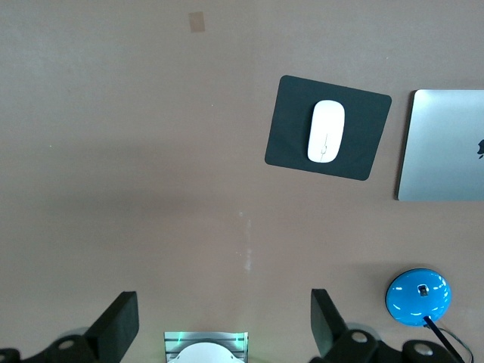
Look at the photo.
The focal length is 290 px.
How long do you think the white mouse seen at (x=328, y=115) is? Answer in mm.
111mm.
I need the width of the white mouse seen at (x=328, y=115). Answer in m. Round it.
0.06m.
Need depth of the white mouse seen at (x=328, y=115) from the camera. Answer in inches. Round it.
20in.
